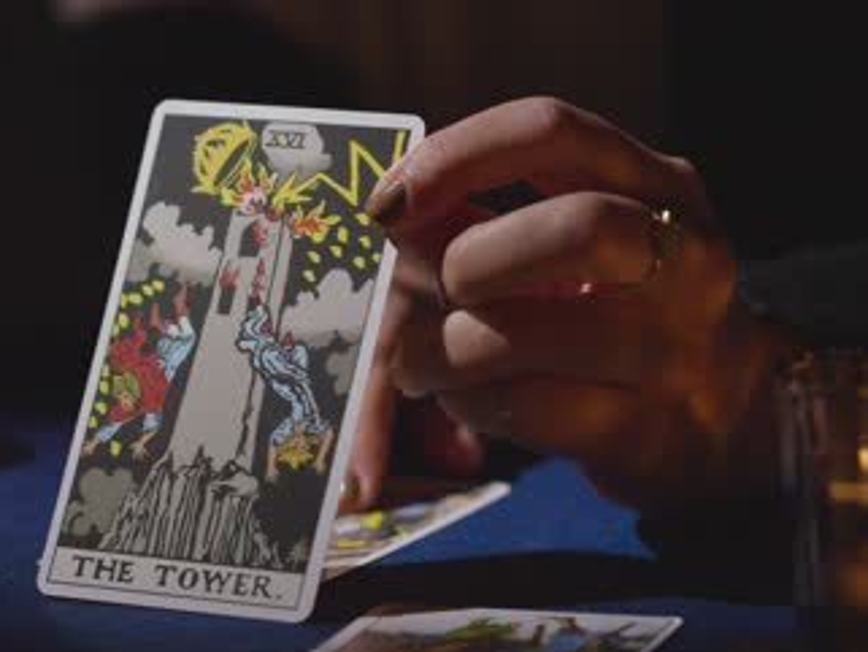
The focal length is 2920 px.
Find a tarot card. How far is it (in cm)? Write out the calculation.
Position in the image: (228, 361)
Endpoints: (163, 604), (298, 112)
Size in pixels = sqrt((298 - 163)^2 + (604 - 112)^2) = 510 px
Actual size: about 11.6 cm
Depth = focal length * actual size / size in pixels = 2920 * 11.6 / 510 = 66.4 cm
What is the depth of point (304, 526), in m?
0.645
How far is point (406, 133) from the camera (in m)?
0.663
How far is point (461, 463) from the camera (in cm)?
77.7
